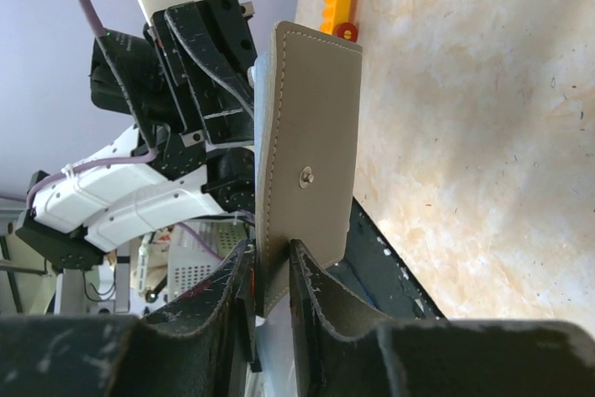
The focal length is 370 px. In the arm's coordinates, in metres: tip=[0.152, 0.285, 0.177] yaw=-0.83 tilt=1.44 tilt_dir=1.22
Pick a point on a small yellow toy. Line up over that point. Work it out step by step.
Small yellow toy: pixel (337, 25)
Where the gripper would land: (335, 249)
Gap right in the image ≈ -0.193 m
Gap up in the image ≈ 0.273 m
Image right, in the arm's axes = (cos(yaw), sin(yaw)) = (cos(-0.83), sin(-0.83)) = (0.675, -0.738)
Image up, in the arm's axes = (-sin(yaw), cos(yaw)) = (0.738, 0.675)
Move = gap right × image right + gap up × image up = -0.193 × (0.675, -0.738) + 0.273 × (0.738, 0.675) = (0.071, 0.327) m
New position = tip + move = (0.152, 0.285) + (0.071, 0.327) = (0.223, 0.612) m
Distance to move = √(0.071² + 0.327²) = 0.335 m
Already lined up (within 0.02 m)? 0.335 ≥ 0.02, so no
